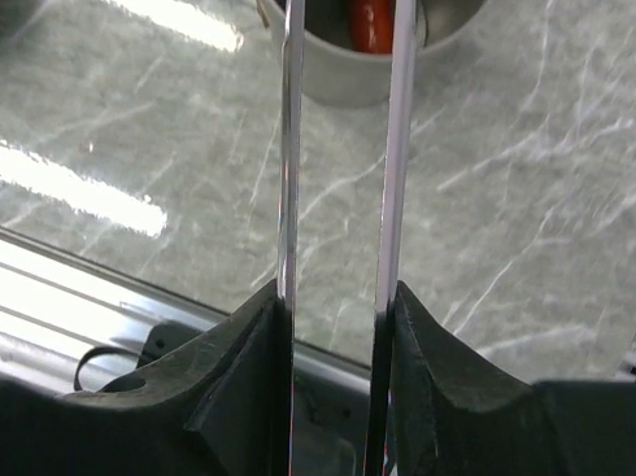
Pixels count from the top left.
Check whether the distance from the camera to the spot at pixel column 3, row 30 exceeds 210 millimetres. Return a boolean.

True

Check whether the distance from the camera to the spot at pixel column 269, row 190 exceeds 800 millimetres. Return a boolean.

False

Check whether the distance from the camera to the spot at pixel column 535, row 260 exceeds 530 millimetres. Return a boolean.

False

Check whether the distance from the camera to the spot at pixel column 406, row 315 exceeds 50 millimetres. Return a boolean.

True

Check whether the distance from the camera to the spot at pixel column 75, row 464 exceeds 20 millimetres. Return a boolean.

True

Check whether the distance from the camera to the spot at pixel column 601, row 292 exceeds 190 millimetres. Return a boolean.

True

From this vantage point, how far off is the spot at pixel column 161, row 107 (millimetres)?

350 millimetres

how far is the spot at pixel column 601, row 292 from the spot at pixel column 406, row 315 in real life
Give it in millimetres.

332 millimetres

